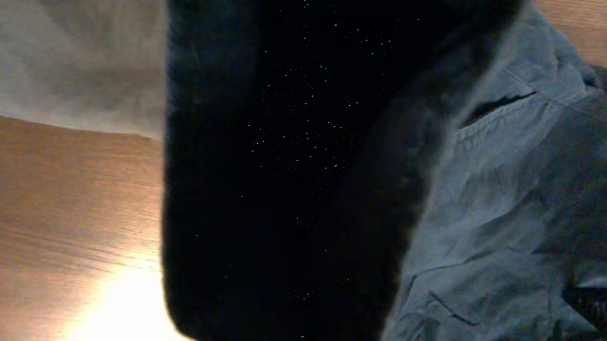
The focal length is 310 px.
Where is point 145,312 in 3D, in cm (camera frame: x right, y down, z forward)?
(-16.8, 14.9, 32.2)

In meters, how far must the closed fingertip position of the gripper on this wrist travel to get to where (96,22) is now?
0.258

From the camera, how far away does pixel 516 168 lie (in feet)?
0.902

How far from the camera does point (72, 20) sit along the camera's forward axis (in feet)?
0.763

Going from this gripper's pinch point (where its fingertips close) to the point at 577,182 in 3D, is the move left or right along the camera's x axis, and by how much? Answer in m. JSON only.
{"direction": "right", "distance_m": 0.255}

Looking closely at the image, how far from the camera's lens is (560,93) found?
0.261 m

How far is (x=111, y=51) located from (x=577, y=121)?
399 millimetres

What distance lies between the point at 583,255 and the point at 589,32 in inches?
8.11

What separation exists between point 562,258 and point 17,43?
1.682 ft

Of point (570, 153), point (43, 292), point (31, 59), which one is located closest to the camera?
point (31, 59)

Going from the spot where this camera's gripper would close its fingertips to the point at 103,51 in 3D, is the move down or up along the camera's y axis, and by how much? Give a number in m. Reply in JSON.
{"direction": "up", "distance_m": 0.127}

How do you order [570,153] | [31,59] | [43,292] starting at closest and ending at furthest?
[31,59]
[570,153]
[43,292]

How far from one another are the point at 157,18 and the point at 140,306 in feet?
0.918

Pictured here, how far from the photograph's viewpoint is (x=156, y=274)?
0.312 meters

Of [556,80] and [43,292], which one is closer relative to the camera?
[556,80]

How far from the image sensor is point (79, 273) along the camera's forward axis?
1.024 ft

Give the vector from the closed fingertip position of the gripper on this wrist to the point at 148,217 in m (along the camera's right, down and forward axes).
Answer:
(-0.151, 0.011, 0.202)

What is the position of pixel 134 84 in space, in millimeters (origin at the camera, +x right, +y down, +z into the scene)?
(-134, -68, 240)

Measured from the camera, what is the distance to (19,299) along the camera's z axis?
1.048ft

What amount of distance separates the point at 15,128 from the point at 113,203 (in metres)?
0.107

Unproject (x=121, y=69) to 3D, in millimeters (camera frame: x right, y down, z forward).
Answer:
(-144, -80, 240)

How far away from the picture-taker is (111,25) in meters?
0.235

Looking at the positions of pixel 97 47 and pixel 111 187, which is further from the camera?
pixel 111 187

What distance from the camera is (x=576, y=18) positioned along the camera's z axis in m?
0.256

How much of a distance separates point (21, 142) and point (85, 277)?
0.144 meters

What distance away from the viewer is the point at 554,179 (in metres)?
0.285

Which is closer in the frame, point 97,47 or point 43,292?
point 97,47
